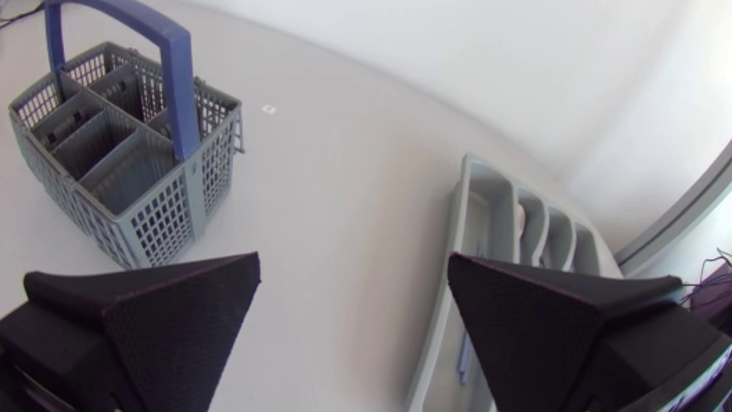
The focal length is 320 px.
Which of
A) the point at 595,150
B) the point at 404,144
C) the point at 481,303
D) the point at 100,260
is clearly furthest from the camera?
the point at 595,150

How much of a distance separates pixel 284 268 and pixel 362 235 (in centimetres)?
9.9

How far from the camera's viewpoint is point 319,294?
29.5cm

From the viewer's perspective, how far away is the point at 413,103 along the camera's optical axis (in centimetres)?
58.4

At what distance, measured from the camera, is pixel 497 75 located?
570 millimetres

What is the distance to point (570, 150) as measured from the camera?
2.074ft

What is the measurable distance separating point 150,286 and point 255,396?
22.5 cm

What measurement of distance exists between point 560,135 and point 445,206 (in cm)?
41.4

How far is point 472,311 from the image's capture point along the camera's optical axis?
0.090 meters

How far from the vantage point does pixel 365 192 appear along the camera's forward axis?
0.397 metres

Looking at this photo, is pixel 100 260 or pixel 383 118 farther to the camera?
pixel 383 118

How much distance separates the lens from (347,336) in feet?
0.916

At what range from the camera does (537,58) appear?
51.7cm

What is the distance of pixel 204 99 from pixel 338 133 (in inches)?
8.98

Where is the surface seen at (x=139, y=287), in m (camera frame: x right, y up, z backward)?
(-0.044, -0.017, -0.049)

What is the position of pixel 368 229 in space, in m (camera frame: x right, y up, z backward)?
(0.002, -0.027, -0.364)

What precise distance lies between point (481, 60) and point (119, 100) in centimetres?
61.4

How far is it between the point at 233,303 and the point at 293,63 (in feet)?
1.789

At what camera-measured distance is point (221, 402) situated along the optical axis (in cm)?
20.2

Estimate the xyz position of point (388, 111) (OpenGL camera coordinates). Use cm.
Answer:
(4.1, 16.4, -53.3)

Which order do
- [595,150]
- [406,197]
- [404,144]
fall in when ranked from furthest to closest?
[595,150]
[404,144]
[406,197]

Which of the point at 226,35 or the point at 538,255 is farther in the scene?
the point at 226,35

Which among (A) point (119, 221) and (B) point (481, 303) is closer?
(B) point (481, 303)
